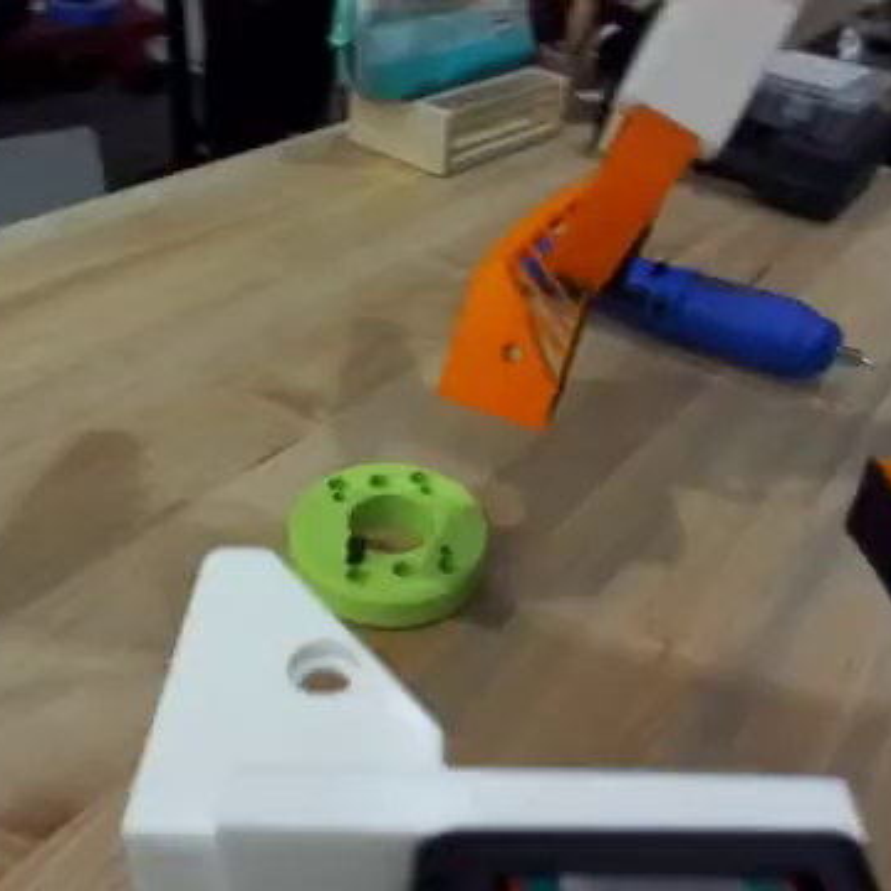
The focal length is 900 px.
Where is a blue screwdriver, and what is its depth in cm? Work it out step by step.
Location: (728, 315)
Endpoints: (713, 357), (734, 283)
Size in pixels = sqrt((734 - 713)^2 + (357 - 283)^2) = 77 px
Actual size ≈ 4.6 cm
Distance from the camera = focal length * actual size / size in pixels = 900 * 4.6 / 77 = 53.8 cm
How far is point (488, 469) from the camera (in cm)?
46.1
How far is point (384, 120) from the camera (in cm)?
78.8
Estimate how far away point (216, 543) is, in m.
0.404
